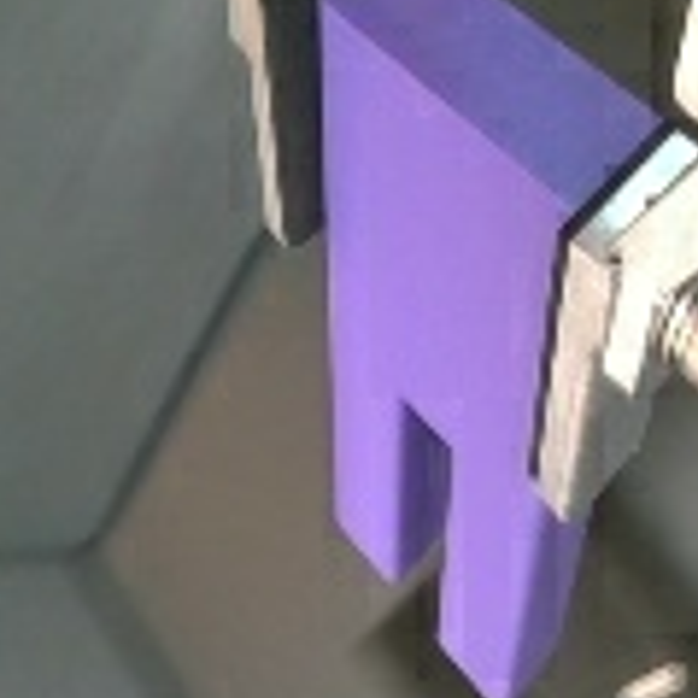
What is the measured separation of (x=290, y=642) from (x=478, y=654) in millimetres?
285

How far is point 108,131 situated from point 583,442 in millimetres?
365

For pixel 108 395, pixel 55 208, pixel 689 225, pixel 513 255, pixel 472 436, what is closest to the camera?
pixel 689 225

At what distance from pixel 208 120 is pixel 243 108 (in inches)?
0.68

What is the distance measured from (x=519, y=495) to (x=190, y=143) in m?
0.333

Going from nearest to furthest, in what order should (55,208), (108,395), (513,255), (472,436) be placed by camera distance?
(513,255), (472,436), (55,208), (108,395)

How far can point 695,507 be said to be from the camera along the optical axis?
365 millimetres

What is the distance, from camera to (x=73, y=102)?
44.3cm

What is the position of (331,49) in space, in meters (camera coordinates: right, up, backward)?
(-0.002, 0.033, -0.139)

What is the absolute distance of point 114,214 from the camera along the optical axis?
461 mm

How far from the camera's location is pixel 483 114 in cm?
12.2

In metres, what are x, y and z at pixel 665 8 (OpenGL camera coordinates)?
(0.131, 0.104, -0.383)

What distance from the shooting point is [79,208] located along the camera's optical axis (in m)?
0.458

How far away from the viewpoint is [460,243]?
13.2 centimetres

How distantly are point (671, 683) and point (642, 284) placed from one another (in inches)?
11.14

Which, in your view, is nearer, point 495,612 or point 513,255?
point 513,255

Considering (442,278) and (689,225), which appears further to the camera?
(442,278)

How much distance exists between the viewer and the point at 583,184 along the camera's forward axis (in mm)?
113

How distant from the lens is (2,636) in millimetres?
497

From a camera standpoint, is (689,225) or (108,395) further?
(108,395)

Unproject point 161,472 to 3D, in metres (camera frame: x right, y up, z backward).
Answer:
(-0.101, -0.051, -0.501)

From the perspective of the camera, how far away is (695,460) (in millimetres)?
366
